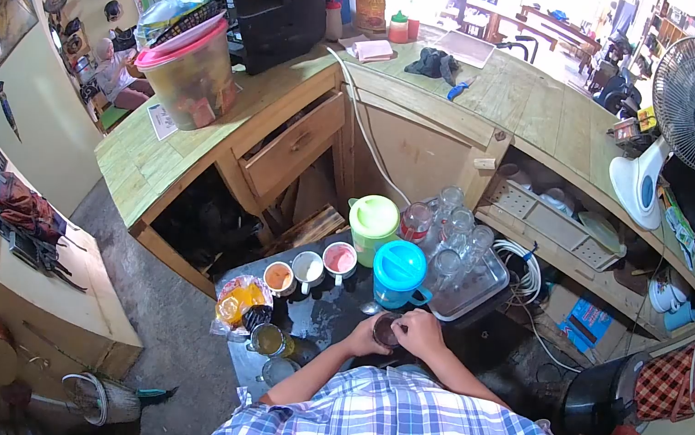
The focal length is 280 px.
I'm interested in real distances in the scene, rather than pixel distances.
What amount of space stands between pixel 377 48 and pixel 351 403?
3.050 ft

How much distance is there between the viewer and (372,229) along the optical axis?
60.9 centimetres

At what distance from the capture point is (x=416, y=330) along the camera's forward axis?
48.9cm

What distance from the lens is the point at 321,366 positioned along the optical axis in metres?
0.493

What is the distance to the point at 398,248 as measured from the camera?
0.572 meters

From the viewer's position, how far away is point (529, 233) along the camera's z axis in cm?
83.7

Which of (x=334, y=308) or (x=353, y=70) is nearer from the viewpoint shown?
(x=334, y=308)

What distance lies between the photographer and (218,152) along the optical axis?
663 millimetres

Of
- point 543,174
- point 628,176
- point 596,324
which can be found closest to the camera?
point 628,176

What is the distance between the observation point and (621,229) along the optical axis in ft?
2.254

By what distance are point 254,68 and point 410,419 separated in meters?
0.944

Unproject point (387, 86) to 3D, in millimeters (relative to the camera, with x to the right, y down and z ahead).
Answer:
(119, -403, 800)

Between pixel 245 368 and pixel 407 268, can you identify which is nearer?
pixel 407 268

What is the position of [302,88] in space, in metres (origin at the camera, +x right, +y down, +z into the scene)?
(-0.140, -0.385, 0.781)

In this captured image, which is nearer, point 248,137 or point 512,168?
point 248,137

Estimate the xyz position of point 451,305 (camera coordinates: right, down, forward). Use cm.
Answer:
(27.4, 23.8, 69.4)

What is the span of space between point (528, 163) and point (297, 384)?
969 mm

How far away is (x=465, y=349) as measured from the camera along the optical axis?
4.455 ft

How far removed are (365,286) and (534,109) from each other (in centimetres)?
74.9

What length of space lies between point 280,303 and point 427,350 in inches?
15.84

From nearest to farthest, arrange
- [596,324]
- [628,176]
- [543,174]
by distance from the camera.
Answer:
1. [628,176]
2. [543,174]
3. [596,324]

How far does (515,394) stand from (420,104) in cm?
159.9

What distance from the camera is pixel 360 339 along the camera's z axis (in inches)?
22.78
